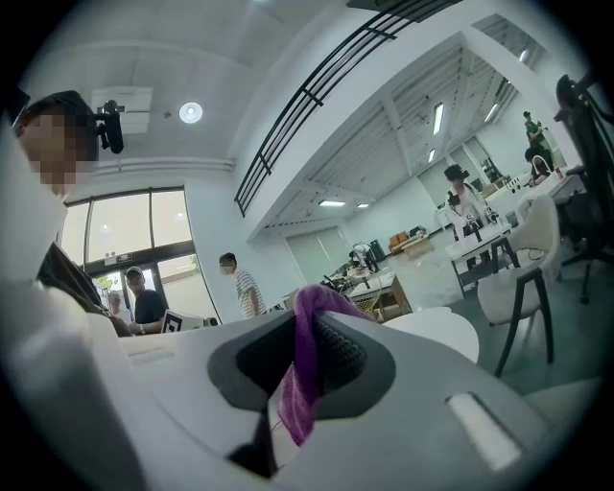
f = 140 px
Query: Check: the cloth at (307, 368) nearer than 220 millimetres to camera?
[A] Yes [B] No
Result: A
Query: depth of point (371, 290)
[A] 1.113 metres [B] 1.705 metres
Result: B
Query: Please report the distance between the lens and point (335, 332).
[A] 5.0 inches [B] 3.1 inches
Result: B
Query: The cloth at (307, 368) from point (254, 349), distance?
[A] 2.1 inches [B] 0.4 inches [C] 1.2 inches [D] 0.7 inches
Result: A
